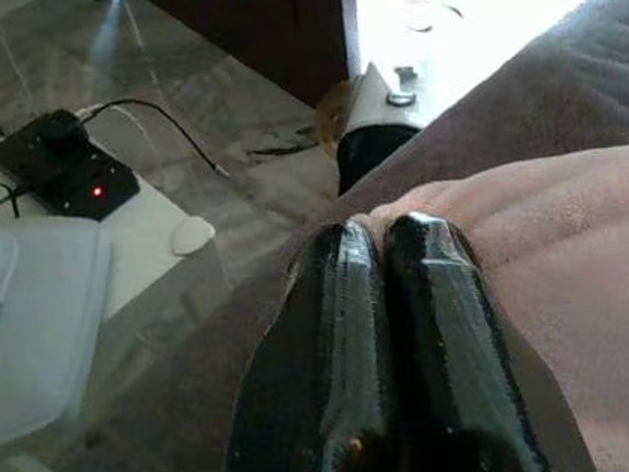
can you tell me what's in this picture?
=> two shiny black gripper fingers reach over grey and pale pink fabric, with a black power strip, a translucent plastic container and a white and black object nearby.
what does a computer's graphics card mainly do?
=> renders images for the screen
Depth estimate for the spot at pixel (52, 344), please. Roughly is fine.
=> 0.56 metres
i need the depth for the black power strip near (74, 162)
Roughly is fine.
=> 0.73 metres
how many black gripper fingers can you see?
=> there are two black gripper fingers.
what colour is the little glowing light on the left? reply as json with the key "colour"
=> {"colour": "red"}
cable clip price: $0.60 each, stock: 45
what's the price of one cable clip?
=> $0.60 each
